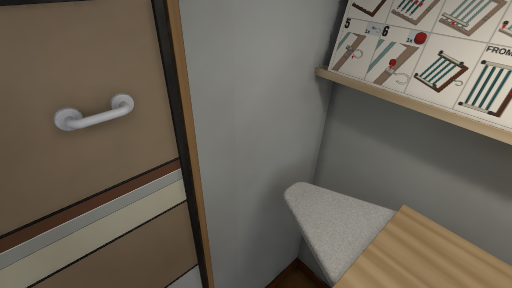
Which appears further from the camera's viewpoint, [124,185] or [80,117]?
[124,185]

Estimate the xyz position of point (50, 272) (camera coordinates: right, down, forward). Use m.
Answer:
(-0.387, 0.242, 0.499)

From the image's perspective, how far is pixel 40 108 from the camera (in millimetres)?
375

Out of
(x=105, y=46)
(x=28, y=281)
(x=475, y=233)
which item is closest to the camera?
(x=105, y=46)

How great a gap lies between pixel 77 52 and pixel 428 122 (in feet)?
2.57

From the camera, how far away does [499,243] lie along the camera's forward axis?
68.4cm

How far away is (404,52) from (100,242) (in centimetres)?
77.3

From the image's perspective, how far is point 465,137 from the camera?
65.1 cm

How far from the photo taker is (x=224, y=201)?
0.76m

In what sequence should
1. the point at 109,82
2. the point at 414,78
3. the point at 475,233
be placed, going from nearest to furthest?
the point at 109,82 < the point at 414,78 < the point at 475,233

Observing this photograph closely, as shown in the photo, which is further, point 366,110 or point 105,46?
point 366,110

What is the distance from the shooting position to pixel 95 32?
379 millimetres

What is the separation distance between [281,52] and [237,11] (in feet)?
0.55

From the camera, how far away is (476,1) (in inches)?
19.51

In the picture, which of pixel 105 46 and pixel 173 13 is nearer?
pixel 105 46

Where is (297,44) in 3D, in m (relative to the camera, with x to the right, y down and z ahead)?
(0.104, -0.250, 0.667)

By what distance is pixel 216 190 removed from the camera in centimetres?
70.9

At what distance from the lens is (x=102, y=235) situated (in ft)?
1.78

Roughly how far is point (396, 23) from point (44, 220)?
798mm

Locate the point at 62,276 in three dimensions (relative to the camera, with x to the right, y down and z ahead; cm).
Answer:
(-38.0, 26.0, 52.1)

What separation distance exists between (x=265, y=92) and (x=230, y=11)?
8.63 inches

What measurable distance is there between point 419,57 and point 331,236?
45.3 centimetres

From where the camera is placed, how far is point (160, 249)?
68.2cm
